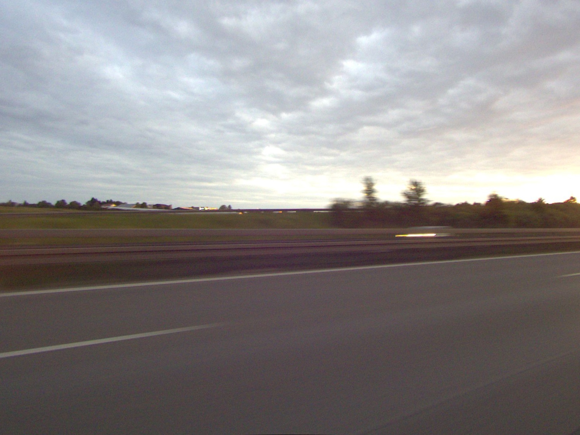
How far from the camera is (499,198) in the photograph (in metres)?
64.0

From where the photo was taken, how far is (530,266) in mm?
11715

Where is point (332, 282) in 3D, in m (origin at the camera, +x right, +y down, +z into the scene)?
(1.00, 1.46, 8.34)

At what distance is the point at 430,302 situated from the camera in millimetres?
6468

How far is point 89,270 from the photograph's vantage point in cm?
925

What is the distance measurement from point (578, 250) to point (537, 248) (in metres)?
1.86

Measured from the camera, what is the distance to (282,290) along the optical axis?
7.31 m

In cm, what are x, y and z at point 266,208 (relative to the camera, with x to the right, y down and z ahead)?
(-313, -113, 4807)

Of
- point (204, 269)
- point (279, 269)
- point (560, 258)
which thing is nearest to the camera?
point (279, 269)

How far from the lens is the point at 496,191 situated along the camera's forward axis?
64.2 metres

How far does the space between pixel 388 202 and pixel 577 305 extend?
50.1 meters

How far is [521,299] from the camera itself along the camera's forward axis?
267 inches

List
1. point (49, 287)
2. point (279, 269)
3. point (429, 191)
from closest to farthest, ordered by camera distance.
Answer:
point (49, 287)
point (279, 269)
point (429, 191)

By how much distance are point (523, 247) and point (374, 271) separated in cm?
1255

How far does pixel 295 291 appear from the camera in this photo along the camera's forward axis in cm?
728

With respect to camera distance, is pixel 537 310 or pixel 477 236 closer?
pixel 537 310

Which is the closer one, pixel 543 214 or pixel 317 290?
pixel 317 290

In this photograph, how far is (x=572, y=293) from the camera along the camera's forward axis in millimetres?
7469

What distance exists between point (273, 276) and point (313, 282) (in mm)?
1240

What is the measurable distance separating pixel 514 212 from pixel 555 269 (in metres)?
69.6

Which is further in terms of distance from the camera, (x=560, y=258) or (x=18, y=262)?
(x=560, y=258)

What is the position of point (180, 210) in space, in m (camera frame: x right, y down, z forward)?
(-12.59, -0.82, 41.07)

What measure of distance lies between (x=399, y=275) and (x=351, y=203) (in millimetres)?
40239
